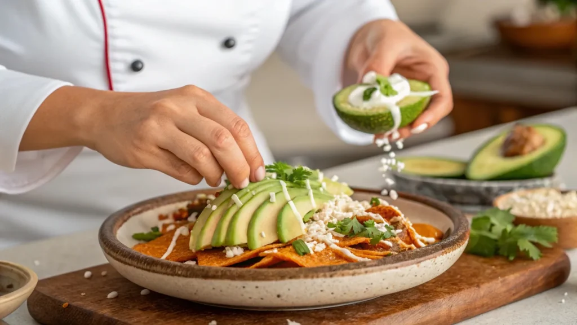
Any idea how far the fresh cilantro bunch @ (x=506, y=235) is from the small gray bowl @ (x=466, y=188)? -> 16.7 cm
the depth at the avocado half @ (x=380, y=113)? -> 102.5 cm
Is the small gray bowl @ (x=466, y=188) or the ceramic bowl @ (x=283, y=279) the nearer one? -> the ceramic bowl
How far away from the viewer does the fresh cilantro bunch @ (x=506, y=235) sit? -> 98.0 cm
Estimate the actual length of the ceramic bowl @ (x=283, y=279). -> 25.2 cm
